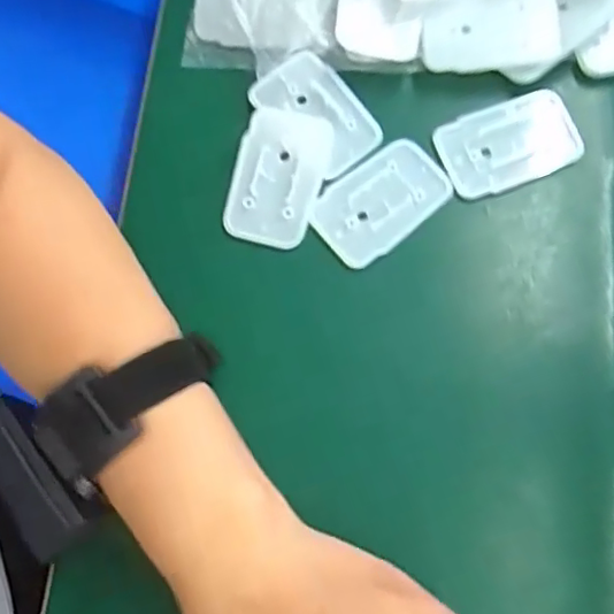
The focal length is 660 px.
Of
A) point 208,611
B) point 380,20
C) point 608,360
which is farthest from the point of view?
point 380,20

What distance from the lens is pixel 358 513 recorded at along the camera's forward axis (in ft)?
1.057

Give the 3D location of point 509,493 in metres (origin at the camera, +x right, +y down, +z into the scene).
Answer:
(0.094, 0.087, 0.306)

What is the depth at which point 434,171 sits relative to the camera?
334mm

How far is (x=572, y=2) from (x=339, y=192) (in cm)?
15.4

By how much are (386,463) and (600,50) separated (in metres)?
0.235

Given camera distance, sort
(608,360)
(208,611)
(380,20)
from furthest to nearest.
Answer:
(380,20) → (608,360) → (208,611)

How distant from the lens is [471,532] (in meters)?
0.307

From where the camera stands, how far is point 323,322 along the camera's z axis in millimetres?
328

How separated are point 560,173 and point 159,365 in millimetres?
217

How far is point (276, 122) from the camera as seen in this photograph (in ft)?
1.105

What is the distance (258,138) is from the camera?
1.102 ft

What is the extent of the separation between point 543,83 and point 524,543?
0.228 metres

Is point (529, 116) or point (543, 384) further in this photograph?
point (529, 116)

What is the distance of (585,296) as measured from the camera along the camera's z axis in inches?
12.25

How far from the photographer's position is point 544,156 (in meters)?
0.332

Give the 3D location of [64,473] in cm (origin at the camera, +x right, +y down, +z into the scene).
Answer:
(-10.1, 6.9, 27.3)

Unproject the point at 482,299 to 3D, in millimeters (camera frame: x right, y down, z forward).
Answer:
(84, -4, 317)

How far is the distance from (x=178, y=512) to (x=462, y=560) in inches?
5.51

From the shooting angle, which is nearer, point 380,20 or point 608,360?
point 608,360

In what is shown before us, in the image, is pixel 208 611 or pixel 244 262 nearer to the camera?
pixel 208 611

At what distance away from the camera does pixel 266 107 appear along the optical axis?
0.342 metres

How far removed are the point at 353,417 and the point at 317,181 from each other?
0.395 feet
